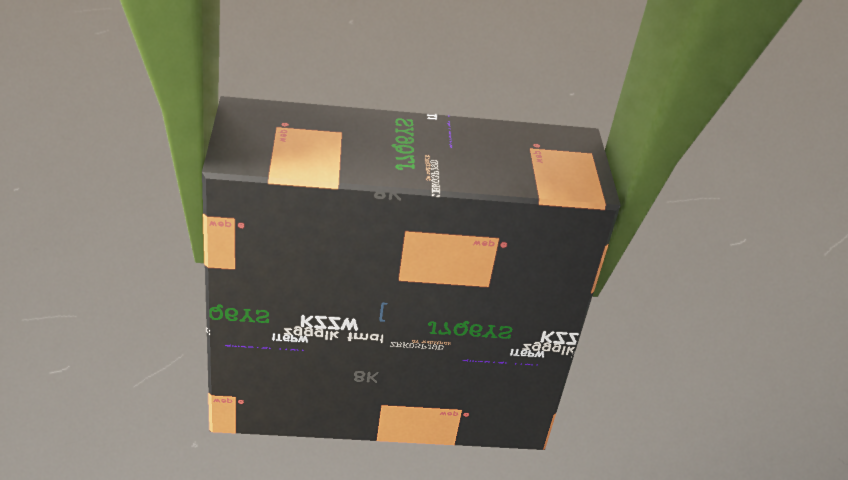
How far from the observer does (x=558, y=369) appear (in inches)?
8.67

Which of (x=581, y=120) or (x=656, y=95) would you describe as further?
(x=581, y=120)

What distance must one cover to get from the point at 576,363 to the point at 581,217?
0.308m

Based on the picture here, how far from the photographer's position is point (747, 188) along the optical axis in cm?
58.2

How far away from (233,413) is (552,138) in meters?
0.095

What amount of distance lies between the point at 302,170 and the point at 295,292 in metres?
0.028

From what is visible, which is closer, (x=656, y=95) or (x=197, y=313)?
(x=656, y=95)

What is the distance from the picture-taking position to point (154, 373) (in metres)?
0.508

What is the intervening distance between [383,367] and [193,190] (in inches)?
2.29

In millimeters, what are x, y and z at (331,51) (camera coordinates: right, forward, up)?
(-69, 741, 140)

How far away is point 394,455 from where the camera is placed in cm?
45.7

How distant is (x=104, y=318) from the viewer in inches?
21.32

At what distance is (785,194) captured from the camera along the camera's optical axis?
1.888 feet

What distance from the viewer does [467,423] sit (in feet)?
0.759

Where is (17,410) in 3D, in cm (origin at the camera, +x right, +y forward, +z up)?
(-20.2, 49.6, -8.5)

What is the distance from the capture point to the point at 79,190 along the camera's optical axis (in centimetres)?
63.3

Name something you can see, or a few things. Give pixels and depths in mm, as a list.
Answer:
- box [397,271]: 200 mm

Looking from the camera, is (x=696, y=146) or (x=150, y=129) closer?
(x=696, y=146)
